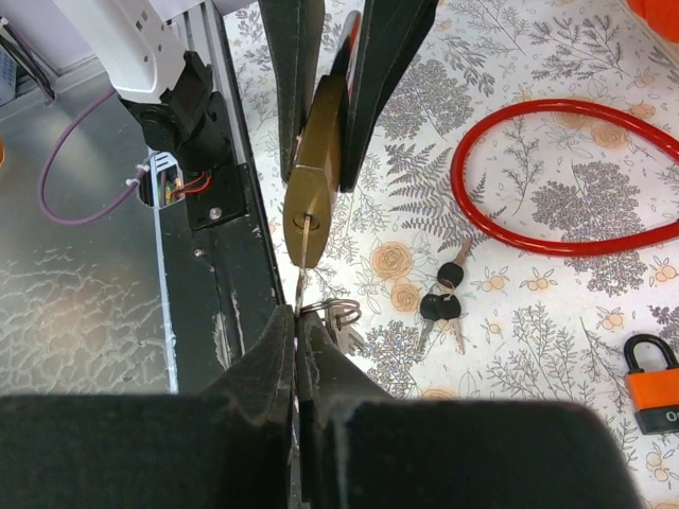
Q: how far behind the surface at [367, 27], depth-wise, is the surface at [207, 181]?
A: Roughly 40.0cm
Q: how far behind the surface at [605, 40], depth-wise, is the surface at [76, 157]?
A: Roughly 12.3cm
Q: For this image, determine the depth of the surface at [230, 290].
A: Roughly 48.4cm
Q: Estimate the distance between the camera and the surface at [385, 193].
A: Roughly 49.0cm
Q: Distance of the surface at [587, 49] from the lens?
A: Roughly 50.5cm
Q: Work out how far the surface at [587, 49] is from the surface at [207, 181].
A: Roughly 43.8cm
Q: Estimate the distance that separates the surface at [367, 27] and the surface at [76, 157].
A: Roughly 62.8cm
